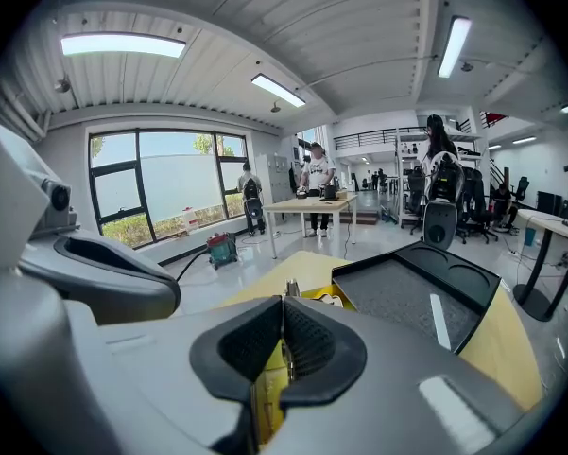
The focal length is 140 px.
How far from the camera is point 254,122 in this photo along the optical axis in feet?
29.714

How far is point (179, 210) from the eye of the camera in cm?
723.7

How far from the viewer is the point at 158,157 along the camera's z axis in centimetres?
600.4

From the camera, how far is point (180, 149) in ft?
22.545

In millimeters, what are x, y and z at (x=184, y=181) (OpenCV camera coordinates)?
(-5827, -2765, 7318)

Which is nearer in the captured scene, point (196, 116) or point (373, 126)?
point (196, 116)

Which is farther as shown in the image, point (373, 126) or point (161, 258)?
point (373, 126)

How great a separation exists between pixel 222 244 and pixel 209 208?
429.0 cm

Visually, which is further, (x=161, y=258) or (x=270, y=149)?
(x=270, y=149)

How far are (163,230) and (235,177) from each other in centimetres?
585.6

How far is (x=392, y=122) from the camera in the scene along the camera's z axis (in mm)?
8006

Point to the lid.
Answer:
(406, 293)

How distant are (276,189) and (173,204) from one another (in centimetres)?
676.8

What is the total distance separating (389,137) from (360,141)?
7.888 ft

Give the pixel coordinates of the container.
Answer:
[311,293]

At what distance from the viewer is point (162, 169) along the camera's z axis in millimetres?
6286

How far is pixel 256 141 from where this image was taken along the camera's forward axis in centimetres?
969.8

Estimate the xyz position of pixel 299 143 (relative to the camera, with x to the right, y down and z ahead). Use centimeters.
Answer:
(148.0, -824.2, 1297.3)

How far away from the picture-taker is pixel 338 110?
7.872 metres
